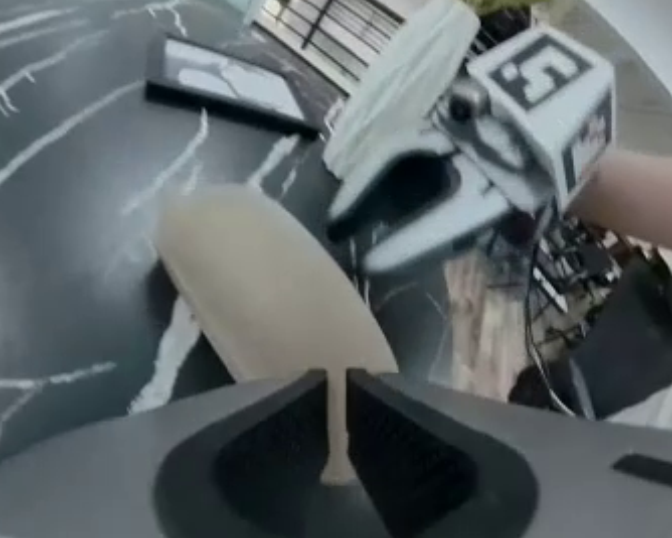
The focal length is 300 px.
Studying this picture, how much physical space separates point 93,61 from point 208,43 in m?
0.203

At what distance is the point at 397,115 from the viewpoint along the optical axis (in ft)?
0.864

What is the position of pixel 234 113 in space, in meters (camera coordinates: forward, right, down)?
(0.285, -0.109, -0.163)

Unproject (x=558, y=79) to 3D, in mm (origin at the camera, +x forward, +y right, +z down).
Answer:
(127, 127, -101)

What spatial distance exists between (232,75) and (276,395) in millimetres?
369

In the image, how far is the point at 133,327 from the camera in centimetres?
13.8

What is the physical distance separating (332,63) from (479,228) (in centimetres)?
357.5

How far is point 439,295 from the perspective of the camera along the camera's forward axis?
31.3 cm

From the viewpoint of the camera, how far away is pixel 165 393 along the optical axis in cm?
13.2

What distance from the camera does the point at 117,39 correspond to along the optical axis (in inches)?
9.41

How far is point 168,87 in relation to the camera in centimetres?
23.0

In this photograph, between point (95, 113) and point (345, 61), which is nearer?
point (95, 113)

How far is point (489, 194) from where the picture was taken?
16.6cm

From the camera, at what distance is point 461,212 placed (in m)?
0.171

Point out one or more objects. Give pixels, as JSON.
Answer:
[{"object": "case", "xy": [266, 287]}]

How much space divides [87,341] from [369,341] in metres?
0.134

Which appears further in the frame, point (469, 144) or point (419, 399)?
point (469, 144)

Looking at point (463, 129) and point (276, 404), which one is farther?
point (463, 129)
